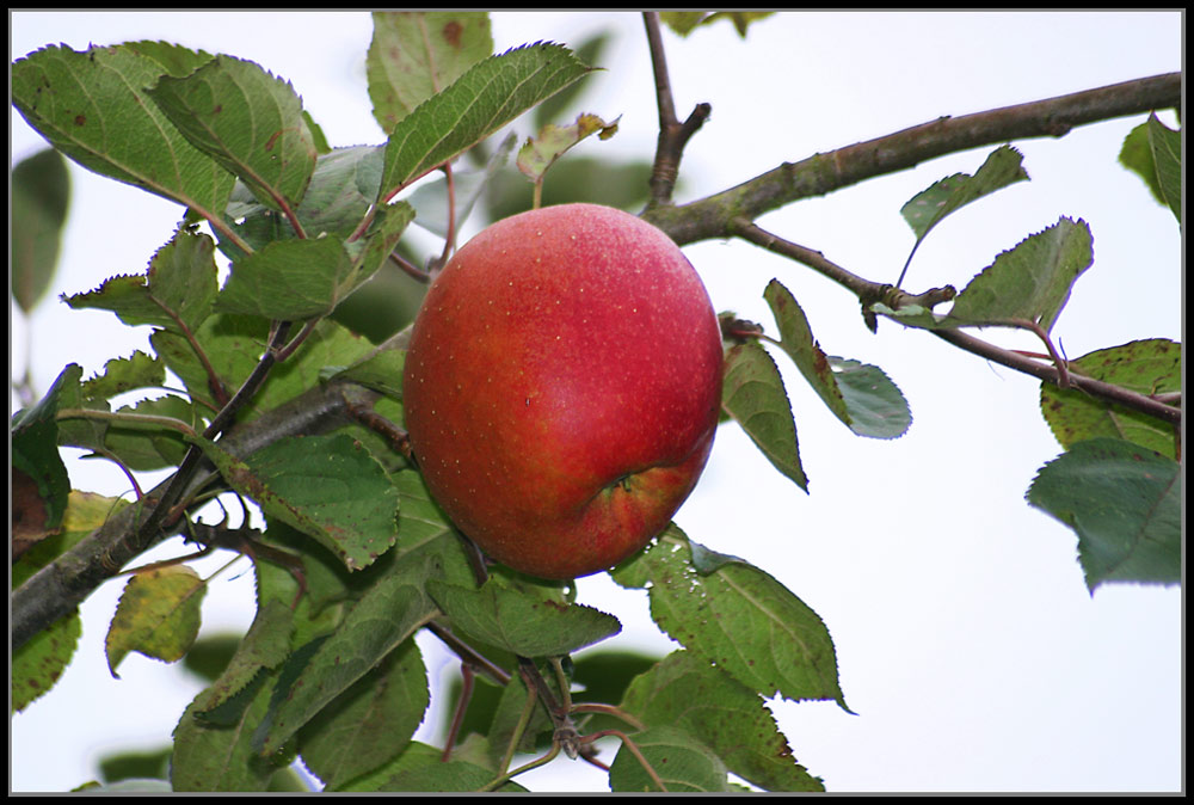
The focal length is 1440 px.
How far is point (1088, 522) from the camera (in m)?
0.248
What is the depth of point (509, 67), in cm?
26.3
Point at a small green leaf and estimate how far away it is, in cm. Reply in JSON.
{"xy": [738, 620], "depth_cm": 31.7}
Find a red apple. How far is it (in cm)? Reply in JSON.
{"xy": [565, 387], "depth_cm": 27.1}
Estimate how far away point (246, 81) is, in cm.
26.2
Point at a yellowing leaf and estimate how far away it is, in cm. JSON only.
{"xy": [157, 615], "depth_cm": 34.7}
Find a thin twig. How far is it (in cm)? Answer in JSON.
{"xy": [669, 118], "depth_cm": 33.4}
